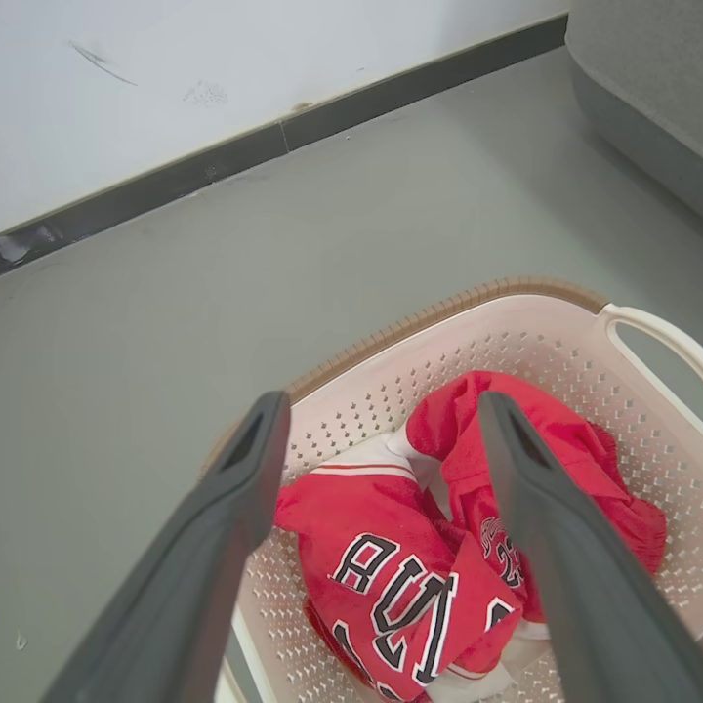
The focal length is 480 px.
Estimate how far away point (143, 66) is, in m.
0.498
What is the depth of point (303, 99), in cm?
61.3
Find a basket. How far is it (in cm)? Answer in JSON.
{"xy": [679, 459], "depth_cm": 30.1}
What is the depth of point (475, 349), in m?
0.358
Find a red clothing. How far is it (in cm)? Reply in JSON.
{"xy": [356, 514], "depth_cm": 30.4}
